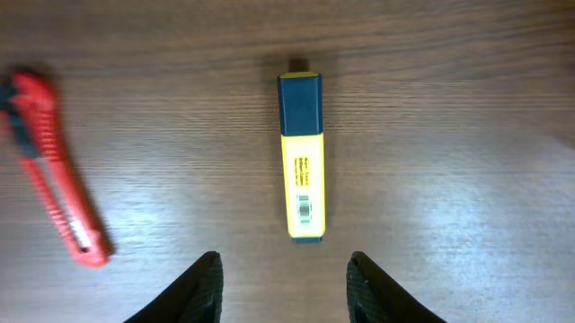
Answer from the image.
The marker @ (298, 83) — how wide is it in reality (inches)? Leave out the unit.
0.9

How far back from the lens is the marker @ (298, 83) (inches)? Leave out the unit.
6.1

